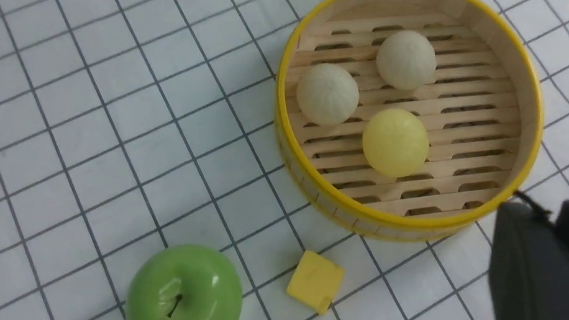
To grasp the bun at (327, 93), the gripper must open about 5 cm.
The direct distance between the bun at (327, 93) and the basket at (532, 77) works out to 17 cm.
